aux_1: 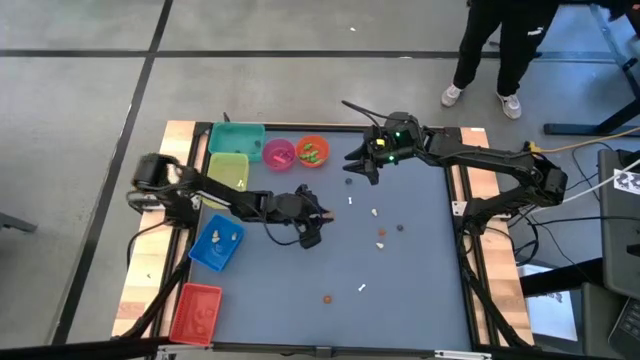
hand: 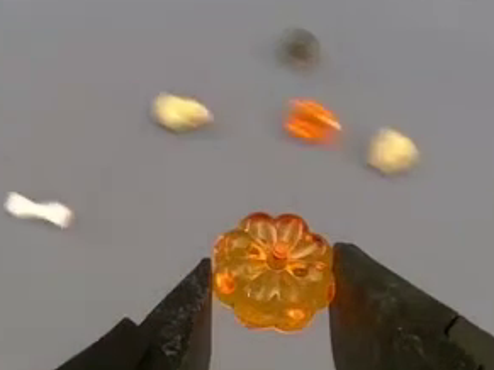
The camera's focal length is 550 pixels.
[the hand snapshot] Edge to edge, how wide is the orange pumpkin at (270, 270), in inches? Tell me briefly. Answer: 0.8 in wide.
